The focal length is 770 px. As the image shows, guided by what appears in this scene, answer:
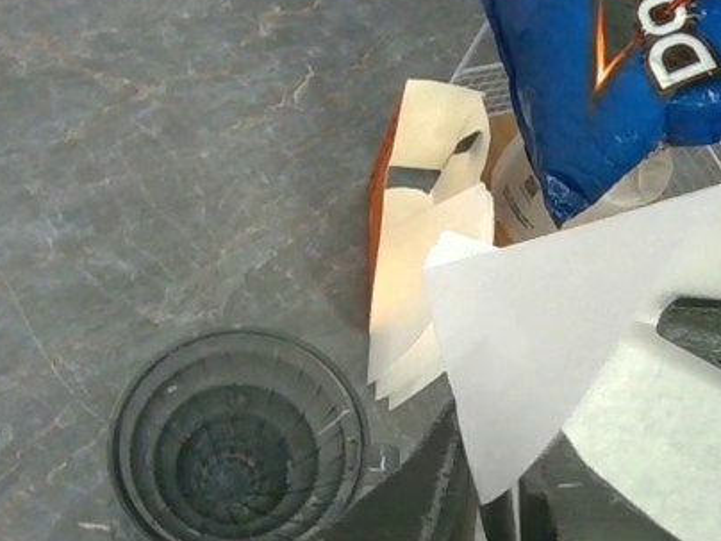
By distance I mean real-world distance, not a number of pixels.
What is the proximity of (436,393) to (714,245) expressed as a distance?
16.55 inches

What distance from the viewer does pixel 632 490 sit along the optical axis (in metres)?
0.167

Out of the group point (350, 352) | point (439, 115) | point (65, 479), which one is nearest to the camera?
point (65, 479)

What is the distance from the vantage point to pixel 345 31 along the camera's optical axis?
68.0 centimetres

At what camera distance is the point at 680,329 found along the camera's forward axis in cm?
15.4

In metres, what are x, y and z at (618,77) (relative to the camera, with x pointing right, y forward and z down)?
(0.135, 0.393, -0.102)

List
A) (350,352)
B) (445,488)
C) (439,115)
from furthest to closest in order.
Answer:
1. (350,352)
2. (439,115)
3. (445,488)

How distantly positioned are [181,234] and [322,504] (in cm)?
26.8

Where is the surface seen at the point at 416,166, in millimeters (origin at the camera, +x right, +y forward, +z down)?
(45, 602, -79)

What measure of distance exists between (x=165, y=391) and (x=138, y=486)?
42 millimetres

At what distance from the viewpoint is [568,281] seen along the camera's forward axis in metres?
0.147

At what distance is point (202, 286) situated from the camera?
1.792 ft

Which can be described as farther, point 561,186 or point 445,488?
point 561,186

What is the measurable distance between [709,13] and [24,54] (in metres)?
0.458

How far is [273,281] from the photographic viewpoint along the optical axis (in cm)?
56.1

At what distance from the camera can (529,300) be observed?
14.8 cm

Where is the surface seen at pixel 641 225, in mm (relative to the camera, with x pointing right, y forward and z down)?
(56, 147, -9)

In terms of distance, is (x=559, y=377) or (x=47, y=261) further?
(x=47, y=261)

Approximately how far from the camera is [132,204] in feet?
1.841

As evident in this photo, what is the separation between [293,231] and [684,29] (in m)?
0.306

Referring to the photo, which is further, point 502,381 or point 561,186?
point 561,186

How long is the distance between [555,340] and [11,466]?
1.363 ft

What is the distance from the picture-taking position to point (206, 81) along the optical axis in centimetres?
62.0
